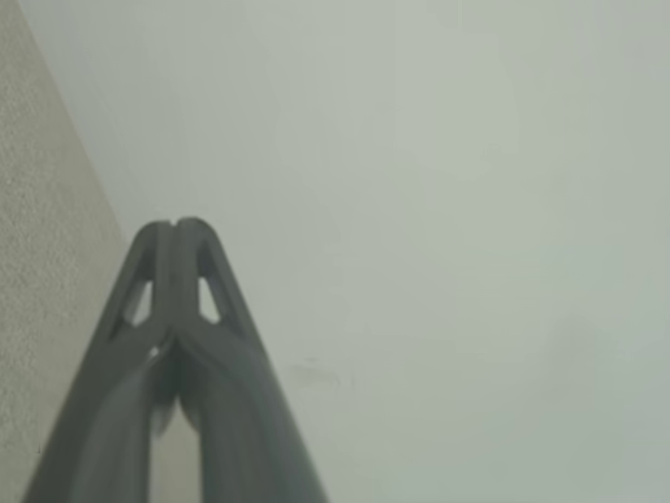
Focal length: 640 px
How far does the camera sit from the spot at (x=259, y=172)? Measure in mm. About 696 millimetres.
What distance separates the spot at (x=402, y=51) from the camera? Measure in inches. About 24.5 inches.
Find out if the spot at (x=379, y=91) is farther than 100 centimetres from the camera Nope.
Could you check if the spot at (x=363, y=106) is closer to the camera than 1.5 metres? Yep.
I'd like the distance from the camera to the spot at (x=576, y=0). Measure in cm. About 60.9 centimetres.
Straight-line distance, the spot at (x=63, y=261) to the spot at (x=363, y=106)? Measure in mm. About 407 millimetres.
